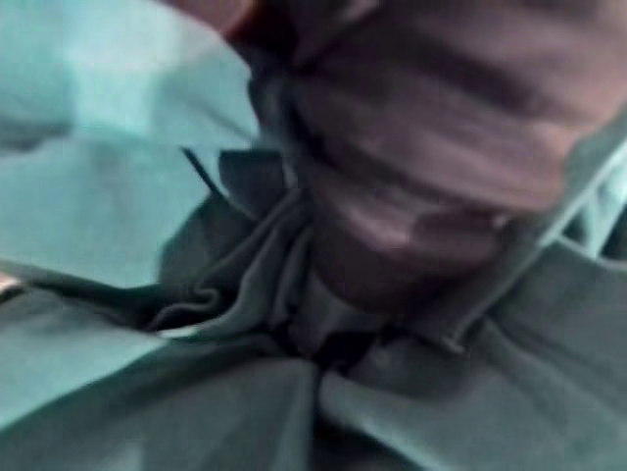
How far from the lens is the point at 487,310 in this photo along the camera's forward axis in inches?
2.48

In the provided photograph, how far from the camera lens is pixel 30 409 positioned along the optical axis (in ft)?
0.173

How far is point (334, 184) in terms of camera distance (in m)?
0.065

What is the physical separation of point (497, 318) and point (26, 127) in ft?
0.368

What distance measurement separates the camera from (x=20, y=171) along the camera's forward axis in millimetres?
68

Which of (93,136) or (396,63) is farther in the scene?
(93,136)

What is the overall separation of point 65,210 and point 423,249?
86 mm

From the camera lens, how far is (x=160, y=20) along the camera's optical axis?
6.1 centimetres

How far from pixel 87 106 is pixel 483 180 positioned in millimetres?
87

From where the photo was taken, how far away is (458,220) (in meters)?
0.063

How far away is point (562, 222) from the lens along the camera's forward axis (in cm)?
6.1

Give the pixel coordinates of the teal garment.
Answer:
(118,195)

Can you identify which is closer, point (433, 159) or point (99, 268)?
point (433, 159)

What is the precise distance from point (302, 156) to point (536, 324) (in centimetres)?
6.0

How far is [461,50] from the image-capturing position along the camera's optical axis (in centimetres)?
4.7

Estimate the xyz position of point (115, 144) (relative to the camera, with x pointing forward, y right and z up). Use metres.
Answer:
(0.074, -0.051, 0.025)

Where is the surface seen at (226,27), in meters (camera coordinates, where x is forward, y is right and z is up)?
(0.066, -0.021, 0.048)
